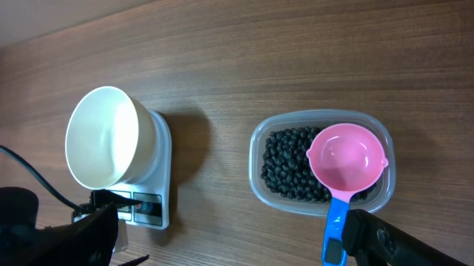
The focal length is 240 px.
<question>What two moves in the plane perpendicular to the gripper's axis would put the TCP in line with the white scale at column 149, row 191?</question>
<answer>left: 15.4 cm, down: 20.2 cm</answer>
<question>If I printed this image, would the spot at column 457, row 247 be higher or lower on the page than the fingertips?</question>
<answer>lower</answer>
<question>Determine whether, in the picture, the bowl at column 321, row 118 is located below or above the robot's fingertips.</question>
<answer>above</answer>
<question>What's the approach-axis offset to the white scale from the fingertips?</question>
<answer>27.1 cm</answer>
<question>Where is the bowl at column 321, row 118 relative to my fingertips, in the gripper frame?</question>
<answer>right: 10.3 cm, down: 3.3 cm, forward: 19.7 cm</answer>
